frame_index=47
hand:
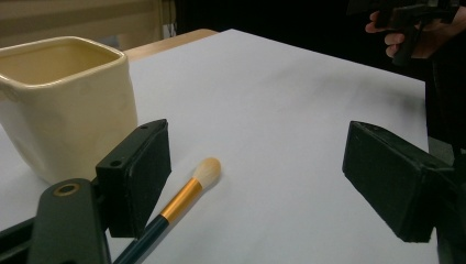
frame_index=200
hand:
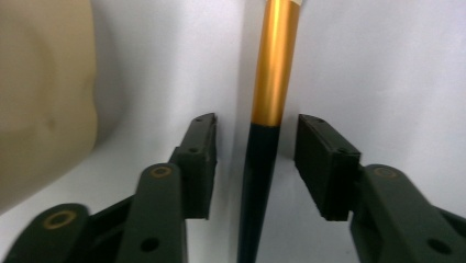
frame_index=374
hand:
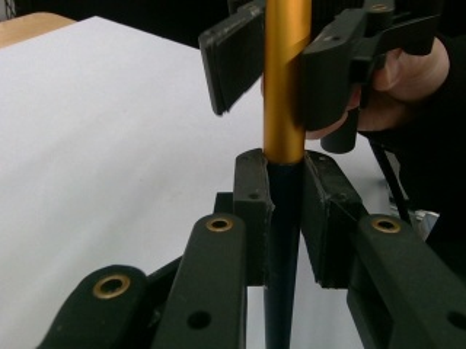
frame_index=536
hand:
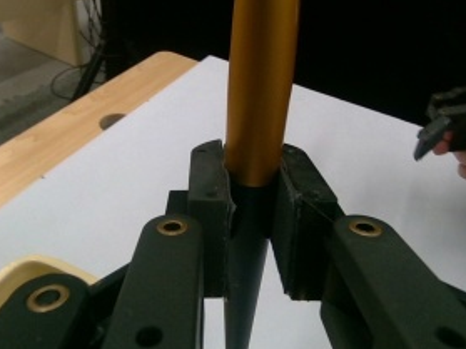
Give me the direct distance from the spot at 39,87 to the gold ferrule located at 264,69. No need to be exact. 193 centimetres
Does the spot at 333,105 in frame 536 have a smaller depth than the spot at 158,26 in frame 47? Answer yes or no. Yes
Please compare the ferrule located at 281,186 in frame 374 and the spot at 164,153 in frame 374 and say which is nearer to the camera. The ferrule located at 281,186 in frame 374
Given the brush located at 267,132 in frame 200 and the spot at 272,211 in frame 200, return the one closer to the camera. The brush located at 267,132 in frame 200
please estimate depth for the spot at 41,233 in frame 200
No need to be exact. 5 centimetres
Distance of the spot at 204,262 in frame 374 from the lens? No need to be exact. 6 centimetres
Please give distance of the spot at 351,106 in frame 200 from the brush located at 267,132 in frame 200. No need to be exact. 4 centimetres
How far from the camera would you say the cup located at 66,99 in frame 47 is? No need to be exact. 16 centimetres
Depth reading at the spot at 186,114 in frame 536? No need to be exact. 51 centimetres
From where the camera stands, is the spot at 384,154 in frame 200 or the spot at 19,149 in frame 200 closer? The spot at 19,149 in frame 200
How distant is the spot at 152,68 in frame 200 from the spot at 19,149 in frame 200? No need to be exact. 6 centimetres
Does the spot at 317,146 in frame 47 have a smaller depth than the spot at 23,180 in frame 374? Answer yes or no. No
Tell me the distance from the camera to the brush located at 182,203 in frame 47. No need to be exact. 21 centimetres
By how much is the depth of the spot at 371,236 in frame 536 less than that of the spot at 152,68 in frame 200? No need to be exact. 3 centimetres
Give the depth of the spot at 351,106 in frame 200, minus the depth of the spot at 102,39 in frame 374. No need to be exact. -37 centimetres
